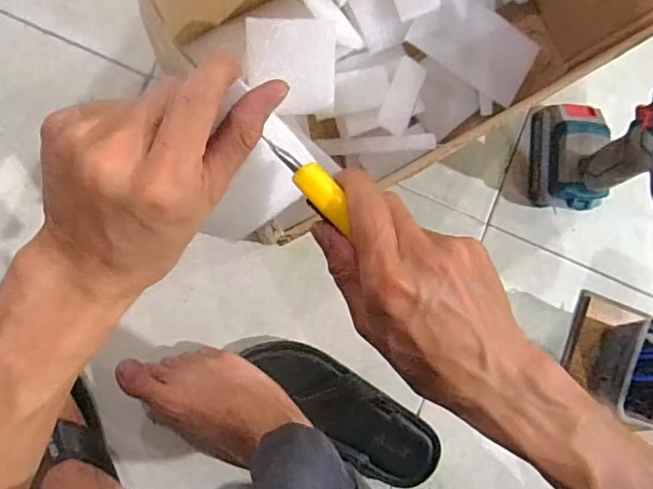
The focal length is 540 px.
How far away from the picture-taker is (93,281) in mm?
243

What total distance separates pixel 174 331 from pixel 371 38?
1.192 ft

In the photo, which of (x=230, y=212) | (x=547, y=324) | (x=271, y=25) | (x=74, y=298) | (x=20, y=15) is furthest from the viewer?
(x=547, y=324)

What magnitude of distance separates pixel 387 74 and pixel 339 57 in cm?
5.2

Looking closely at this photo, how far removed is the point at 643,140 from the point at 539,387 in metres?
0.31

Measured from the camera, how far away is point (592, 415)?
0.27 m

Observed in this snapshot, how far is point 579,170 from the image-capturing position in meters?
0.56

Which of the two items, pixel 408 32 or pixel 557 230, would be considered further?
pixel 557 230

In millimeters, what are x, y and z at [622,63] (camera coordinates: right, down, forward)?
(354, -218, 643)

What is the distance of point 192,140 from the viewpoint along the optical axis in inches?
8.34

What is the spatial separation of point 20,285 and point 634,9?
0.55m

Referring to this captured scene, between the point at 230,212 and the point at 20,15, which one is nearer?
the point at 230,212

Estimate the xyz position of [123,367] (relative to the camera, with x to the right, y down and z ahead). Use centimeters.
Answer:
(-18.7, 11.3, 49.2)

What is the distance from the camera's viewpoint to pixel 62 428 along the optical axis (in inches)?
19.09

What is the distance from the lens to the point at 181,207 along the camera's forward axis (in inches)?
8.34

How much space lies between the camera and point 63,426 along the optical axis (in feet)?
1.59

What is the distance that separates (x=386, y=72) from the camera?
54.5cm

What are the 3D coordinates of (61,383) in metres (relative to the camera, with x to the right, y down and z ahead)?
(-0.124, 0.065, 0.251)

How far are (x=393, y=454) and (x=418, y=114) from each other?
14.20 inches

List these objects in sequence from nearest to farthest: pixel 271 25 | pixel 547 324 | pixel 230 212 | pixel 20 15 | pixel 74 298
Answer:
pixel 74 298 < pixel 230 212 < pixel 271 25 < pixel 20 15 < pixel 547 324

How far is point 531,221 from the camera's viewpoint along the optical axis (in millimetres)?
615

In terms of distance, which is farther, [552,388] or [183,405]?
[183,405]

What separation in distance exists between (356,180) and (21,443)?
20.1 cm
